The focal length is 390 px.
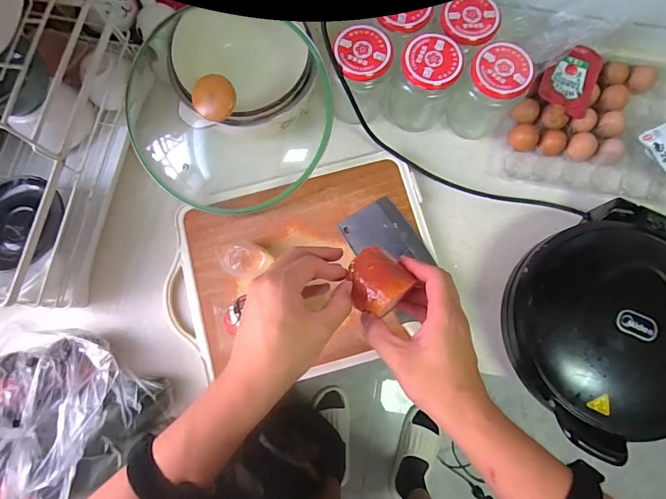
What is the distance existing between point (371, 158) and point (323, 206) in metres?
0.112

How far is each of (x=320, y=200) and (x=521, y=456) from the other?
0.431 m

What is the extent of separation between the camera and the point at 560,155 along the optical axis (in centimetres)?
63.1

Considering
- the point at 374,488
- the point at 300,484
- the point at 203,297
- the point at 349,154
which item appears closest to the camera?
the point at 203,297

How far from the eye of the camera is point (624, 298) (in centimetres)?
51.4

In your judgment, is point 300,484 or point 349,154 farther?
point 300,484

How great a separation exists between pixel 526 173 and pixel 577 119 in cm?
11.6

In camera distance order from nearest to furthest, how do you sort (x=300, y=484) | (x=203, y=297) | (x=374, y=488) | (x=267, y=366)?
(x=267, y=366), (x=203, y=297), (x=300, y=484), (x=374, y=488)

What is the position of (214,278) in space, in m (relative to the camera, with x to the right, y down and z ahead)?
(-0.179, 0.044, 0.595)

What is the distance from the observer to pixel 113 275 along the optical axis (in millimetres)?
620

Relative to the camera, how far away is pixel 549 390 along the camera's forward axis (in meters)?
0.502

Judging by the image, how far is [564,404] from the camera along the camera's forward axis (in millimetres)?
497

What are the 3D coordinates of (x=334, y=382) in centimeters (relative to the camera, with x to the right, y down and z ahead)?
(0.6, 45.9, 135.4)

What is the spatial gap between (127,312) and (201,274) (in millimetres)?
136

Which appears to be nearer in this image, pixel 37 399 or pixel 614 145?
pixel 37 399

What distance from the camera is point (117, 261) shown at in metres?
0.621

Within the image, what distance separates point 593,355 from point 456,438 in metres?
0.288

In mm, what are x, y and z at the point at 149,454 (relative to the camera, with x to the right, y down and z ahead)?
(-140, 156, 298)

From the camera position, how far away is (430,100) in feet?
2.006

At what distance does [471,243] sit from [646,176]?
0.316 m

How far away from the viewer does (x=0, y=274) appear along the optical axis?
0.549 metres

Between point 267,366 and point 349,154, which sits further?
point 349,154

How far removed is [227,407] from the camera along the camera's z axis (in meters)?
0.303
